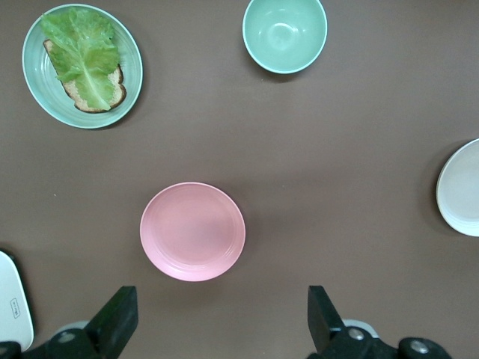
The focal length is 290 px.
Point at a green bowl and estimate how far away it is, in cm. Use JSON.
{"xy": [285, 31], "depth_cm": 49.6}
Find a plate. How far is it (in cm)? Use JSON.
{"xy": [191, 226], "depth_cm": 57.1}
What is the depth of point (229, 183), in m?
0.556
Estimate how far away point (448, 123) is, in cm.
54.0
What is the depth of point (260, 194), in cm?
56.2
